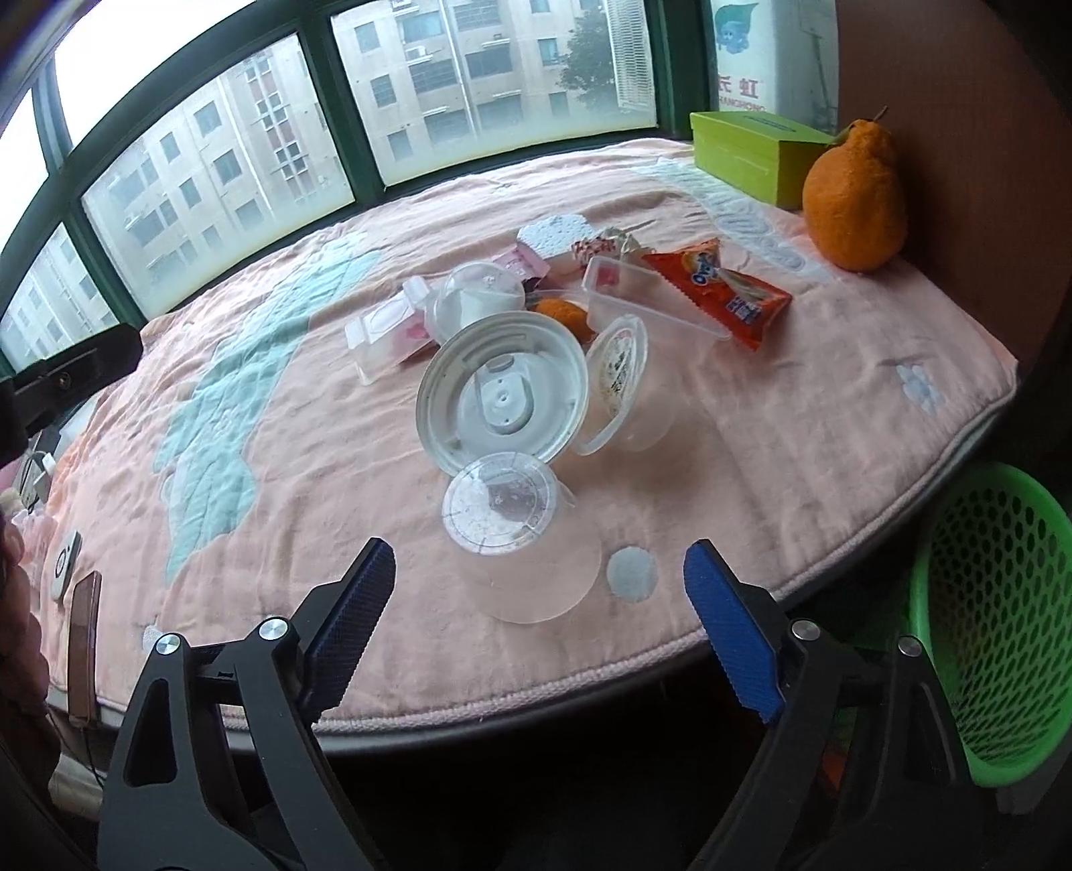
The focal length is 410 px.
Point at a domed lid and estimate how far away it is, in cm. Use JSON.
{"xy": [480, 295], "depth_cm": 24.7}
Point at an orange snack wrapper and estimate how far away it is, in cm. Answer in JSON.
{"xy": [724, 289], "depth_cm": 21.9}
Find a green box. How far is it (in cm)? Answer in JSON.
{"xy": [751, 151], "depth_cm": 35.2}
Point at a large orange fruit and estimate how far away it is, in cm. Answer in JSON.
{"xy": [855, 195], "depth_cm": 21.9}
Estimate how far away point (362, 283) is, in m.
0.40
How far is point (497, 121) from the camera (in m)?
0.59
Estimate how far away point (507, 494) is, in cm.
14.4
